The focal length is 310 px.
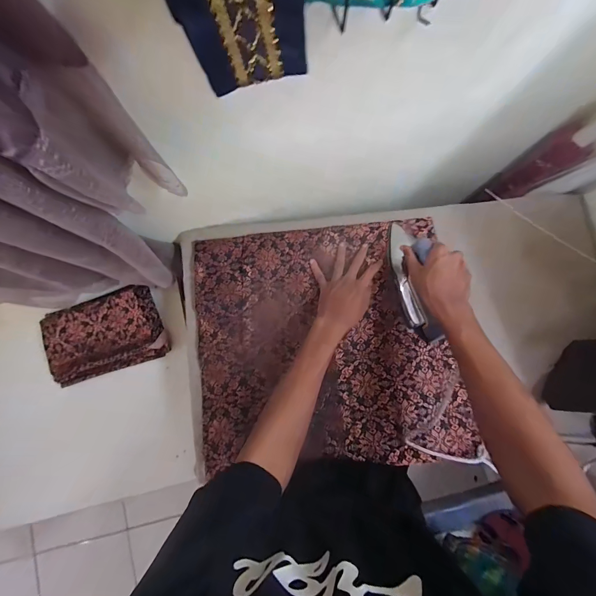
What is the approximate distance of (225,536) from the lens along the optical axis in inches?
11.66

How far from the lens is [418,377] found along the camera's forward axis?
582 millimetres

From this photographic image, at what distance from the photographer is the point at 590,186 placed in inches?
23.70

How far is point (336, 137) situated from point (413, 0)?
35.4cm

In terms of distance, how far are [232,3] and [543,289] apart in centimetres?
71.8

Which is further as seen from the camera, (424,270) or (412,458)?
(412,458)

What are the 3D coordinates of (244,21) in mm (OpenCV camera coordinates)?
(-23, -118, 134)

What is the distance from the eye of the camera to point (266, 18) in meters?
0.134

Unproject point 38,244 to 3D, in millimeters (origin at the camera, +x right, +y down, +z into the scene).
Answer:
(-380, -78, 457)

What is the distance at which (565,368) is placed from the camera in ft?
2.177

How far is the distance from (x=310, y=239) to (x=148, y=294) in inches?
16.08

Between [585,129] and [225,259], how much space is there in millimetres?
714

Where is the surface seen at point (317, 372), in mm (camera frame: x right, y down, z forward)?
(28, 109, 456)

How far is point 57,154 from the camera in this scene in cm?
27.5

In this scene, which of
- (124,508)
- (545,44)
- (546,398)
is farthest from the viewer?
(124,508)

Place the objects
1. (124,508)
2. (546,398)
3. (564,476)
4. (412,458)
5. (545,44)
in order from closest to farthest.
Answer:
(564,476), (545,44), (412,458), (546,398), (124,508)

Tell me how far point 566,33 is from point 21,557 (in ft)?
7.882

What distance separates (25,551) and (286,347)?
1.756m

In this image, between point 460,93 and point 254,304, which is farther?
point 254,304

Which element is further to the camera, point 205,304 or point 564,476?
point 205,304

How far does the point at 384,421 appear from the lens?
0.561m

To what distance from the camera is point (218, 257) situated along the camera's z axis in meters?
0.621

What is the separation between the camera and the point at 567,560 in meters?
0.222
